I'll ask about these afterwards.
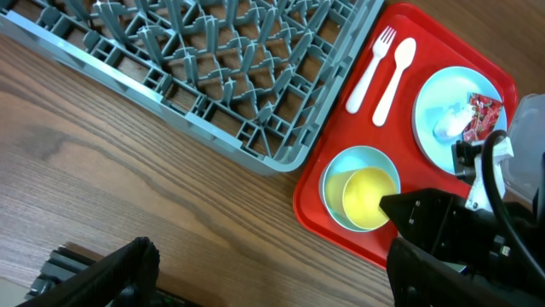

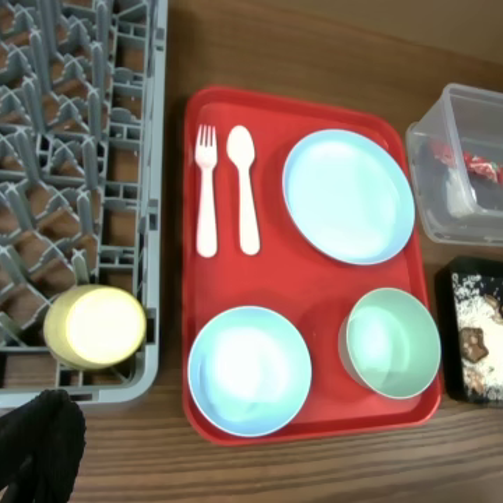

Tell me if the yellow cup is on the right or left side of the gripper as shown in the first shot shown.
right
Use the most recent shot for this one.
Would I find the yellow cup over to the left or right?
left
